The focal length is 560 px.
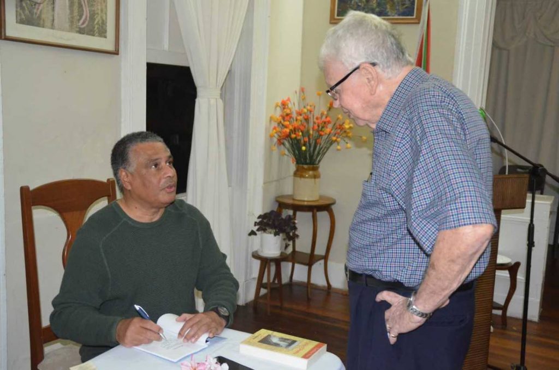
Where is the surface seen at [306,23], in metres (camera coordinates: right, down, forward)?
(0.21, -1.27, 4.43)

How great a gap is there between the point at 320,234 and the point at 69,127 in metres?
2.47

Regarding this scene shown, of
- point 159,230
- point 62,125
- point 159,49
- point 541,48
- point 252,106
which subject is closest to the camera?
point 159,230

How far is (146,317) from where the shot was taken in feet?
5.19

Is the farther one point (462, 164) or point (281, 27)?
point (281, 27)

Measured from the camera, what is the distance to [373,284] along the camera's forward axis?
153 centimetres

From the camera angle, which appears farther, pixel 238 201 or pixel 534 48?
pixel 534 48

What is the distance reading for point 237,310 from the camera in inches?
156

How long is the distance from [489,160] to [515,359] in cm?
241

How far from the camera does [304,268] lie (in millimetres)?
4676

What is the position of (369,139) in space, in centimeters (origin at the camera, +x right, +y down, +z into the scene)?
(69, -35, 430)

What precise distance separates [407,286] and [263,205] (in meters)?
2.78

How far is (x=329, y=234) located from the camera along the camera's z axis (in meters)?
4.41

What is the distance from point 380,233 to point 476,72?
2.86 metres

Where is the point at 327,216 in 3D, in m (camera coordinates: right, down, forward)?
(0.38, 0.26, 4.54)

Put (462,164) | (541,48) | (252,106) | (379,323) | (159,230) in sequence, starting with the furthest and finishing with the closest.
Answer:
(541,48), (252,106), (159,230), (379,323), (462,164)

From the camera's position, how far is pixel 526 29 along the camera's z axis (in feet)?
21.5

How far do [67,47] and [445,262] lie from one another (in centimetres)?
199

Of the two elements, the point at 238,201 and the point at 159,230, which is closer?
the point at 159,230

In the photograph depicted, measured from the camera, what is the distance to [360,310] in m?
1.59

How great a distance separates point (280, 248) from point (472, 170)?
2936mm

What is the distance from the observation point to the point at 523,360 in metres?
2.97

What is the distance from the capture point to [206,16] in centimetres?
340
